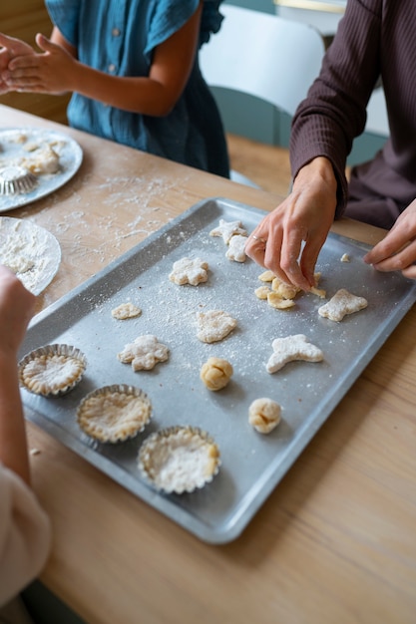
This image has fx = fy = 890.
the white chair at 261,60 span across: 0.36 metres
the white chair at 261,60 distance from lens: 1.91 metres
